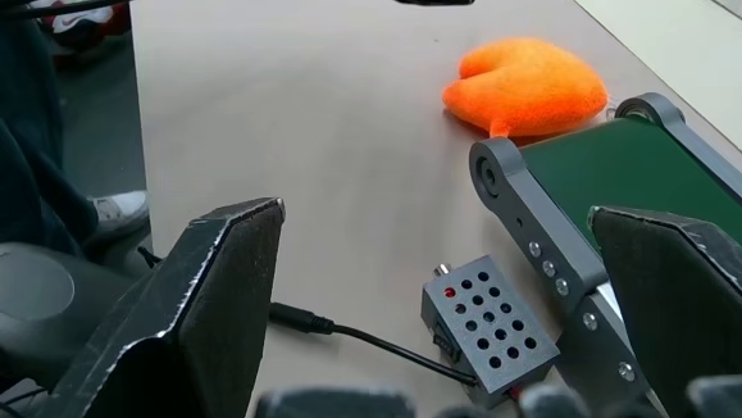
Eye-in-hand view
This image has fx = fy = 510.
Query: What width must the gripper clear to close on the plain faceless orange plush? Roughly is fine.
Result: Somewhere near 4 inches.
Query: Which sits closer to the camera, the plain faceless orange plush or the control box, in this frame?
Result: The control box is nearer.
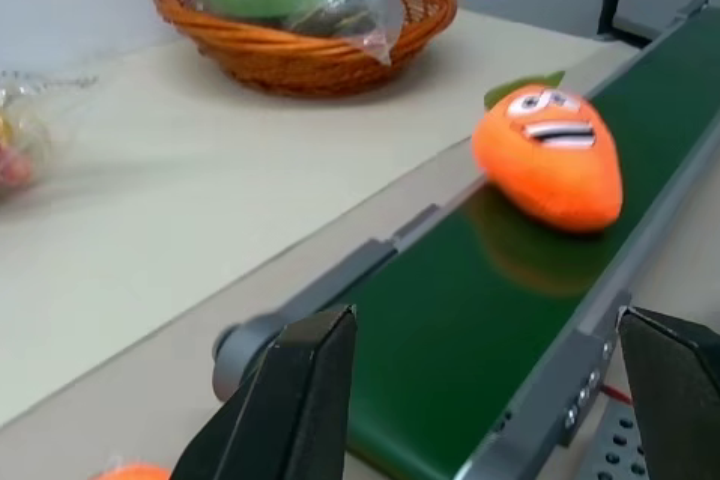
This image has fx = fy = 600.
Query: What width must the gripper clear to close on the toy? Roughly is fine.
Result: Somewhere near 2 inches.
